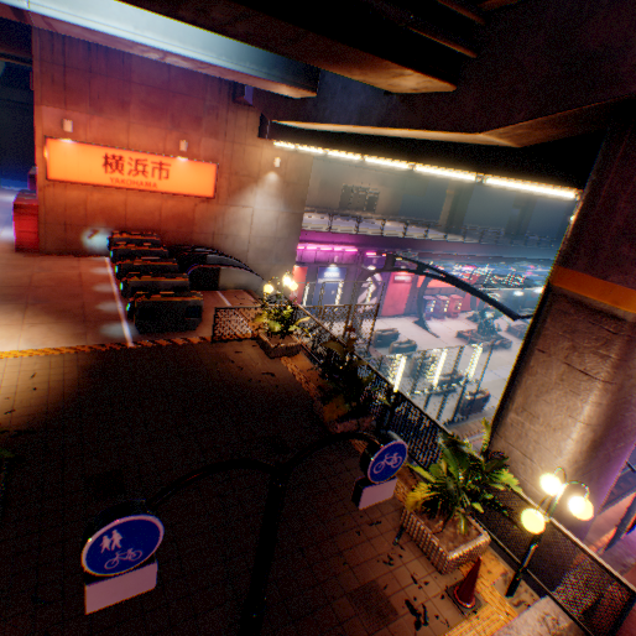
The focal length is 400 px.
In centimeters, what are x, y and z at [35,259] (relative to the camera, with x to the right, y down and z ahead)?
(-1138, -241, 1564)

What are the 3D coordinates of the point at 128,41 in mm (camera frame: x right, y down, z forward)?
(-4545, -6627, 8916)

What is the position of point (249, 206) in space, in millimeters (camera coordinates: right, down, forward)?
(-3545, -5821, 19934)

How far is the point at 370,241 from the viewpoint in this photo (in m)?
30.5

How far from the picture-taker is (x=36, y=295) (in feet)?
42.2

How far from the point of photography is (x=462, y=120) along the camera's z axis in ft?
24.2

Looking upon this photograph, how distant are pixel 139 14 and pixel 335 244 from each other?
2108cm

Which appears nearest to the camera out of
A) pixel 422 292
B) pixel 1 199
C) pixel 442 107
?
pixel 442 107

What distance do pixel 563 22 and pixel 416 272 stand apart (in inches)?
762

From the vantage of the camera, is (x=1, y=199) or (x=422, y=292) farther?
(x=422, y=292)

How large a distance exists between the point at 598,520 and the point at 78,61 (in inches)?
1096

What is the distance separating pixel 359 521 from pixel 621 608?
12.4 feet

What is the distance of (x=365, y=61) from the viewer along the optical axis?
6760 millimetres

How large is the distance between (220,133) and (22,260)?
981 centimetres

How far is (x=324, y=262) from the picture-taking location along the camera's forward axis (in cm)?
2911

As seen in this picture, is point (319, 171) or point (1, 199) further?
point (319, 171)

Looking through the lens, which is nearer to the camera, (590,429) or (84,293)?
(590,429)

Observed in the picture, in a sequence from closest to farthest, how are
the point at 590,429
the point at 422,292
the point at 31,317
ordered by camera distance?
the point at 590,429, the point at 31,317, the point at 422,292

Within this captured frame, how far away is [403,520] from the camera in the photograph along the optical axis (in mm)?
7268

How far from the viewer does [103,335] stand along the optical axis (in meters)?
11.3

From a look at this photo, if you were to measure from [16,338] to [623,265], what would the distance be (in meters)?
13.3

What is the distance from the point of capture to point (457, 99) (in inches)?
293

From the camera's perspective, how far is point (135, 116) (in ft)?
51.8
